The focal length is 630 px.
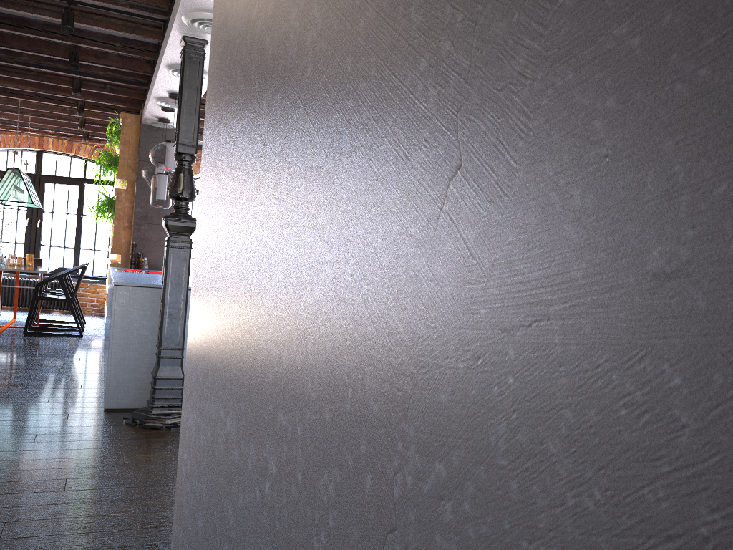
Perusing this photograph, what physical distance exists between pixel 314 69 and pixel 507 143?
1.95ft

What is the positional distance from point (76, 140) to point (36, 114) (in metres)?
1.59

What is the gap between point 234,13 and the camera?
1.79 m

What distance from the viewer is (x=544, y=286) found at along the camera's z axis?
1.49ft

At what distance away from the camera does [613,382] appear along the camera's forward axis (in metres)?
0.39

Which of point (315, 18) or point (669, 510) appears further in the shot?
point (315, 18)

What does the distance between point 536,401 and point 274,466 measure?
72 centimetres

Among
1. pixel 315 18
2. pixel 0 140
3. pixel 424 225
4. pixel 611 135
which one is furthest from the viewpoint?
pixel 0 140

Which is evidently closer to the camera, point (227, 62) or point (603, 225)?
point (603, 225)

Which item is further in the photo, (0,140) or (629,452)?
(0,140)

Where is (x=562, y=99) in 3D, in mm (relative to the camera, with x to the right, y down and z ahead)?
(140, -128, 451)

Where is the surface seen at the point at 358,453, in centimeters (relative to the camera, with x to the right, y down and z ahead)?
(-1, 21, 75)

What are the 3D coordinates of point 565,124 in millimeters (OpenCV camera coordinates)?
(140, -108, 446)

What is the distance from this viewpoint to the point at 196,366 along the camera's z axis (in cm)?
199

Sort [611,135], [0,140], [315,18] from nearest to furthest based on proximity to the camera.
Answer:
[611,135], [315,18], [0,140]

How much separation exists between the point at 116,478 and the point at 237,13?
2.21 m

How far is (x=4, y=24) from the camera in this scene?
4.72 meters

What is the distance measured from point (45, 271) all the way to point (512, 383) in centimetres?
724

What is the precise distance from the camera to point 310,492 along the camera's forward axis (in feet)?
2.95

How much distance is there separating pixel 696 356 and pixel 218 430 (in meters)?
1.39

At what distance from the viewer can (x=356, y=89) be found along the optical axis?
2.76ft

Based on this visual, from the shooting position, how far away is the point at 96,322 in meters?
8.68

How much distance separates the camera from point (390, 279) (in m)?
0.70
